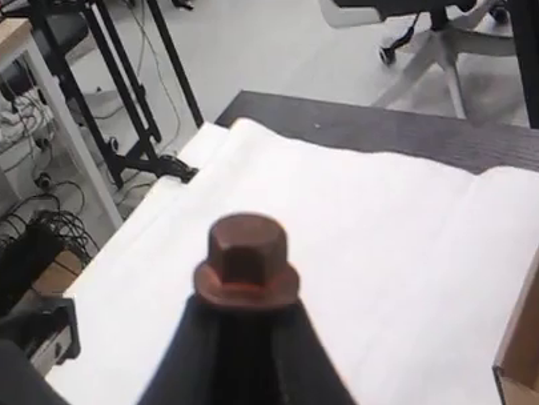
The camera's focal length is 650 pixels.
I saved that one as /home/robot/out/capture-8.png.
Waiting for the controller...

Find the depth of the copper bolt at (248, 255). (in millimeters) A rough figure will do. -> 108
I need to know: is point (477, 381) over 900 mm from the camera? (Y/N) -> N
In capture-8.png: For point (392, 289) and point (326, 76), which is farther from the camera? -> point (326, 76)
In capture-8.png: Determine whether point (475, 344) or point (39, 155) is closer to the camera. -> point (475, 344)
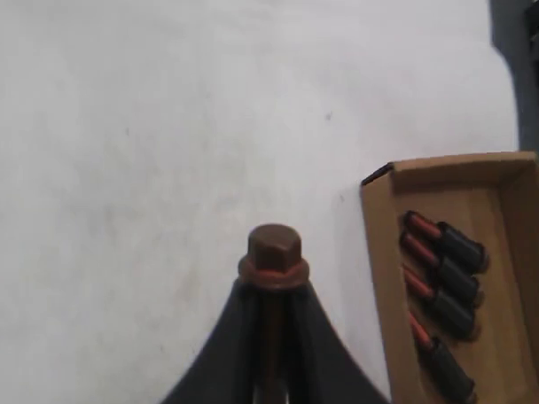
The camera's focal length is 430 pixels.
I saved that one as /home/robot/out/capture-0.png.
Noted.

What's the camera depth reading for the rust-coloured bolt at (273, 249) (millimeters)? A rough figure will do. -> 104
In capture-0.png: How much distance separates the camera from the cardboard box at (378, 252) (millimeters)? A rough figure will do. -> 288
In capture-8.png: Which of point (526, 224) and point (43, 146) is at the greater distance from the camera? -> point (43, 146)
